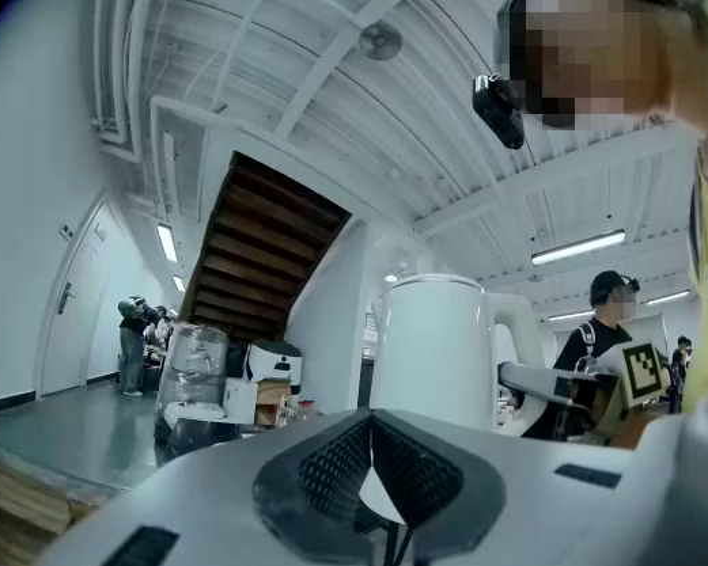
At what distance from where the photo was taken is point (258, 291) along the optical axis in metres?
2.680

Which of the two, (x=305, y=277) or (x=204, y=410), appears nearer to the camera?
(x=204, y=410)

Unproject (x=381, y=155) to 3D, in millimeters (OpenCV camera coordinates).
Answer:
(228, -1160, 1716)

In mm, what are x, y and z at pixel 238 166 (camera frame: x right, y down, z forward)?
(-1073, -1098, 1688)

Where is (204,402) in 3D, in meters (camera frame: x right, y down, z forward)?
(-1.301, 0.980, 1.382)

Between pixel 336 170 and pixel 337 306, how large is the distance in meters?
1.291

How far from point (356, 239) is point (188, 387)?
7.171 feet

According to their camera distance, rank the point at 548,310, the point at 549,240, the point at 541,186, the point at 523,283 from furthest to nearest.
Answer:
the point at 548,310 > the point at 523,283 > the point at 549,240 > the point at 541,186

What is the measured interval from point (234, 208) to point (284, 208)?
527mm

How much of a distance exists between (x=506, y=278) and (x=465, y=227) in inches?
61.05

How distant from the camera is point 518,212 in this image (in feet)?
6.229

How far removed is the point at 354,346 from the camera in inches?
65.35

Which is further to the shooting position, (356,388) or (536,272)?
(536,272)

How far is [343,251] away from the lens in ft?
7.928

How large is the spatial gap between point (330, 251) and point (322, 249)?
0.823 ft

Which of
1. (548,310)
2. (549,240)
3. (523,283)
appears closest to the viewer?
(549,240)

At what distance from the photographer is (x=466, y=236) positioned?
8.145 ft

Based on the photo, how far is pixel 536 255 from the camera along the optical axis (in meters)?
2.011

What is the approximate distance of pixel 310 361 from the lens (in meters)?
2.161

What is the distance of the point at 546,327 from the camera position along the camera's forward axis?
13.968 feet

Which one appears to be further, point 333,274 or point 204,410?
point 333,274

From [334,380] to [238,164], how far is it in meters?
2.173

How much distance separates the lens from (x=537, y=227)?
1985 mm
